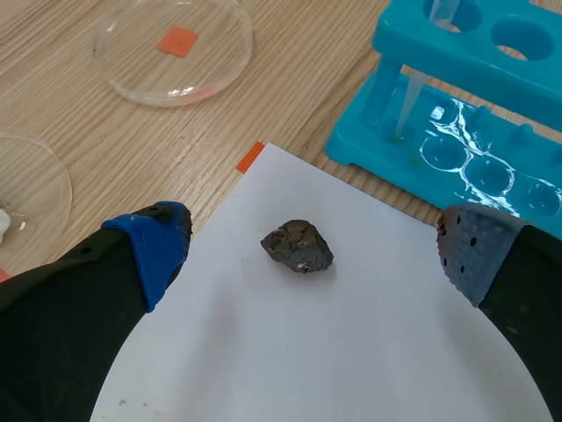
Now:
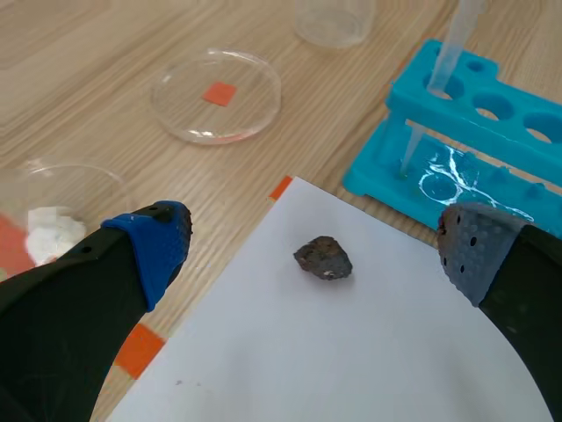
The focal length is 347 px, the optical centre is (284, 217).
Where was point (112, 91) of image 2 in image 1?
[48, 42]
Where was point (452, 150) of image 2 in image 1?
[461, 105]
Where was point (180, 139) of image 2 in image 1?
[130, 100]
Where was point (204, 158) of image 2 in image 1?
[157, 123]
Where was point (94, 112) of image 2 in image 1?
[25, 70]
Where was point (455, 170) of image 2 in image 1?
[465, 130]
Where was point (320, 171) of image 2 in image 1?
[298, 135]
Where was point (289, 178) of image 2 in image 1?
[260, 145]
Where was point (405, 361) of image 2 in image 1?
[395, 371]
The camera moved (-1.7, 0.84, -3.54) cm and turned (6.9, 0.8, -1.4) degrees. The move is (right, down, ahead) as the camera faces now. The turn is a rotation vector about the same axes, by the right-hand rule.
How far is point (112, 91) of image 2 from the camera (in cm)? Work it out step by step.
Match in image 1: (48, 42)
Lens distortion: small
With the camera's turn undone = (48, 42) rotated by (-6.9, -0.8, 1.4) degrees = (57, 85)
Disparity in x = 57 - 112 = -55 px
Pixels from centre = 57 - 284 = -227 px
Depth = (focal length * move right - pixels from centre * move ahead) / disparity = (347 * (-1.7) - (-227) * (-3.54)) / (-55) = (-589.9 - 803.58) / (-55) = -1393.48 / (-55) = 25.3 cm
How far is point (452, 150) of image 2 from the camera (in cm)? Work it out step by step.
Match in image 1: (461, 105)
Lens distortion: small
With the camera's turn undone = (461, 105) rotated by (-6.9, -0.8, 1.4) degrees = (452, 154)
Disparity in y = 154 - 150 = 4 px, too small to triangulate
Depth ≈ 20.8 cm
